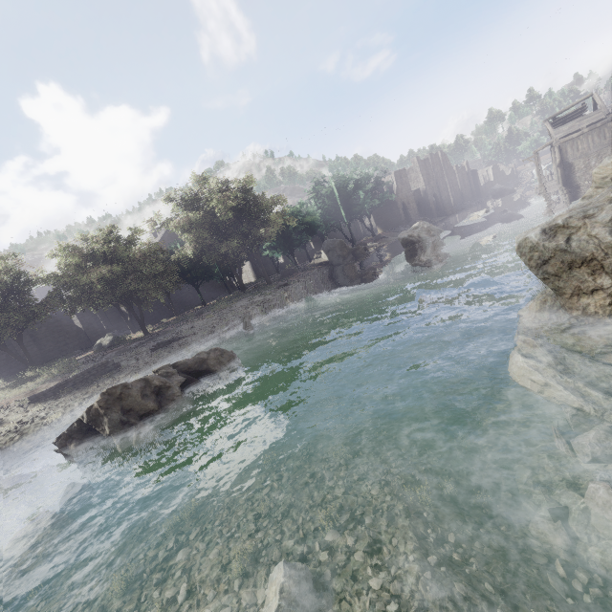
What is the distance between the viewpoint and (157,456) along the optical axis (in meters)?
9.19

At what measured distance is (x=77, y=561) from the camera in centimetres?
634

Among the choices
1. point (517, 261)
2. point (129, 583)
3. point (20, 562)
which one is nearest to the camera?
point (129, 583)

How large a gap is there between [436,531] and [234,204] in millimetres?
28482

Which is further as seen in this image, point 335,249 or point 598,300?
point 335,249

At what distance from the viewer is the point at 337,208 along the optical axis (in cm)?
4603

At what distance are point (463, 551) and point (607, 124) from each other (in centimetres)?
5002

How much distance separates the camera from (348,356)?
1206 centimetres

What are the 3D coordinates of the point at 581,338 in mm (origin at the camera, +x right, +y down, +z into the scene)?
(5638, 674, 6254)

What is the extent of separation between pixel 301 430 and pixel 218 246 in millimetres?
26815

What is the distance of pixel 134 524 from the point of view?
6.73 meters

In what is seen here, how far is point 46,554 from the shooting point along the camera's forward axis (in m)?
6.54

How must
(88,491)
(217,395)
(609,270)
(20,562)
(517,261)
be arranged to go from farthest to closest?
1. (517,261)
2. (217,395)
3. (88,491)
4. (20,562)
5. (609,270)

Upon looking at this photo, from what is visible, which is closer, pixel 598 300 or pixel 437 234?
pixel 598 300

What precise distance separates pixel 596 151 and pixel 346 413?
156 ft

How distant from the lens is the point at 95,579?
18.6 feet

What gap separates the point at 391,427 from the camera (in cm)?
703

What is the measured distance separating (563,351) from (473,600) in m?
4.68

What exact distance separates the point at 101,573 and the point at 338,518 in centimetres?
473

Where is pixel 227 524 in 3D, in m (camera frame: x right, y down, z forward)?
(-1.44, 3.99, 5.59)

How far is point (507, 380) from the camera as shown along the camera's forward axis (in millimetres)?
7578

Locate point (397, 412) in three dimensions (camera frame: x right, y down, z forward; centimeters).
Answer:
(227, 265, 760)
